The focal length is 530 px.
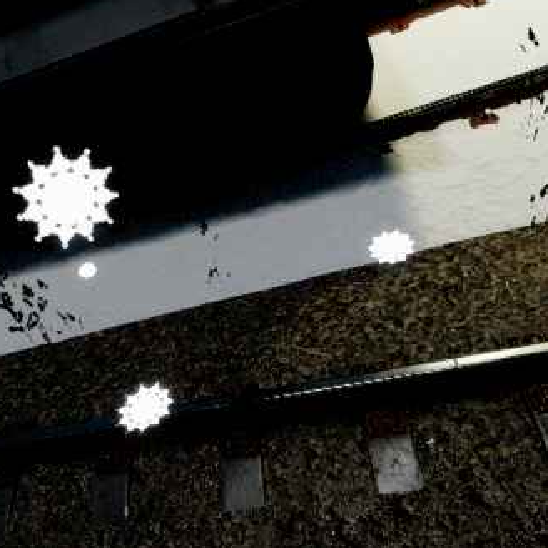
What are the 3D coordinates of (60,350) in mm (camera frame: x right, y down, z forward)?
(-1567, 561, 3684)

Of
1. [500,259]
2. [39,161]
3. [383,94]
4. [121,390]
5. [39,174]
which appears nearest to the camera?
[39,174]

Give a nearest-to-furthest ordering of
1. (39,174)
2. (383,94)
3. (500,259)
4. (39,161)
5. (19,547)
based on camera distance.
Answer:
(39,174) < (19,547) < (500,259) < (39,161) < (383,94)

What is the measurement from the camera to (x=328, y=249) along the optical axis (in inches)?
150

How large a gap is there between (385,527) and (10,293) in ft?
11.0

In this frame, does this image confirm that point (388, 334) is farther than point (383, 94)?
No

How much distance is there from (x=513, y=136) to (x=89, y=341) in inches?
129

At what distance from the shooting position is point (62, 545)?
2.47 m

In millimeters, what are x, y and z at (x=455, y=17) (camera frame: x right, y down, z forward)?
(1660, -2405, 5765)

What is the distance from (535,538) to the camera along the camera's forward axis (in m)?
2.17

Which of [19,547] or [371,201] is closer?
[19,547]

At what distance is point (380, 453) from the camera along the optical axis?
99.0 inches

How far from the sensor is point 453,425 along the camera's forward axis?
8.49 feet

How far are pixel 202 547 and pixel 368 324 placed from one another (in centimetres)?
153

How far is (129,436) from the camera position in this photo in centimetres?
278

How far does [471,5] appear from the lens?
581cm

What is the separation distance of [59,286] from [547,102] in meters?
3.83

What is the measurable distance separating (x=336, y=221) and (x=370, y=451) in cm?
183

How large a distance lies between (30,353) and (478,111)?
3.78m

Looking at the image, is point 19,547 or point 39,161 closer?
point 19,547

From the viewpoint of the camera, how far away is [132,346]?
11.5ft

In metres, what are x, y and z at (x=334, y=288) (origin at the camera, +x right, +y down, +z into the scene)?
(0.36, 0.11, 3.56)

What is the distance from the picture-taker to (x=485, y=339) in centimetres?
290
